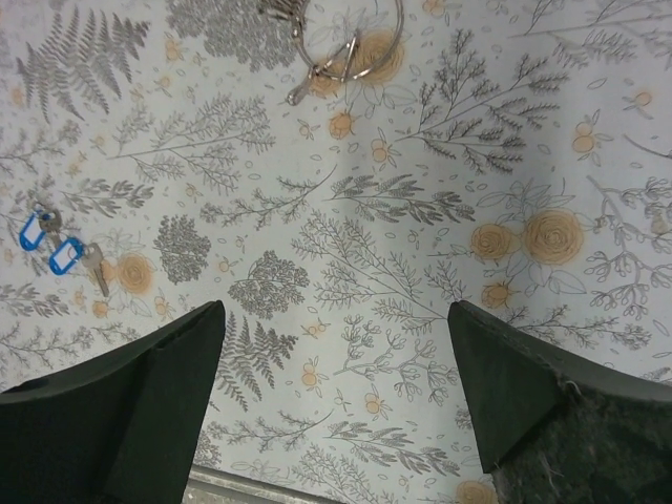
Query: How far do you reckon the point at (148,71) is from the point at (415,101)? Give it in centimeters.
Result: 23.5
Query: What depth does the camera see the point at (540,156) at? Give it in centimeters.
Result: 28.2
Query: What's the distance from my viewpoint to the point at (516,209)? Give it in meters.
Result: 0.290
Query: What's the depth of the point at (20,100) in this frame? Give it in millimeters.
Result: 399
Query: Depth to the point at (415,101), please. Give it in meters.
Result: 0.300
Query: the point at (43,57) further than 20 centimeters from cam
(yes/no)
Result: yes
